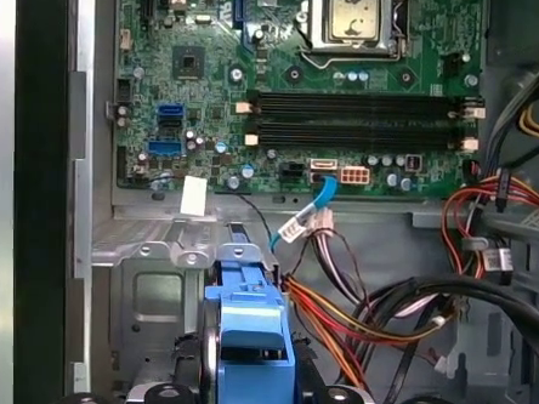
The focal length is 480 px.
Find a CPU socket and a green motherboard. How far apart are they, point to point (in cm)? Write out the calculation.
CPU socket: at (353, 22), depth ≈ 32.0 cm
Green motherboard: at (302, 16), depth ≈ 32.4 cm
Offset in the image plane ≈ 3.4 cm
Depth offset = 32.4 − 32.0 = 0.4 cm
Distance = √(offset in the image plane² + depth offset²) = √(3.4² + 0.4²) = 3.4 cm
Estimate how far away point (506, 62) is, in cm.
32.7
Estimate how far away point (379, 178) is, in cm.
32.7
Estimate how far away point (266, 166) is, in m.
0.33
